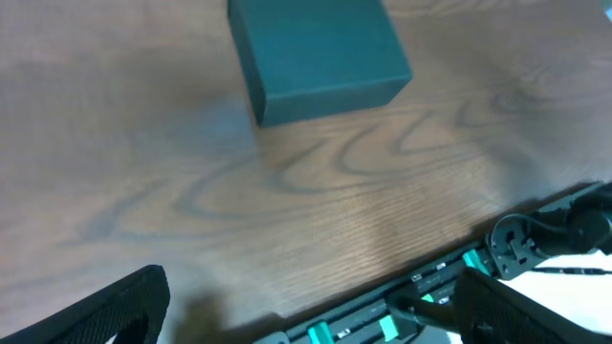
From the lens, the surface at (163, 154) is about 15 inches away.
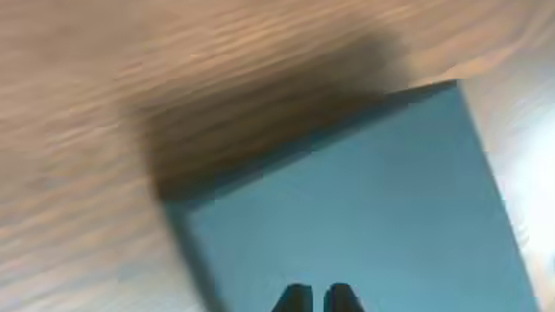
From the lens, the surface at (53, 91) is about 12 inches away.
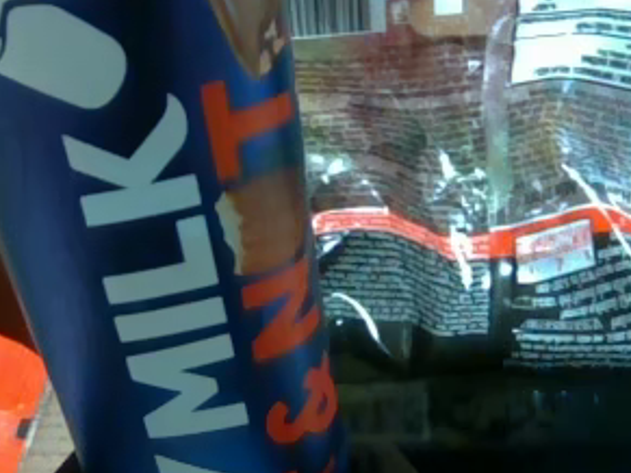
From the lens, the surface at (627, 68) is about 6 inches away.
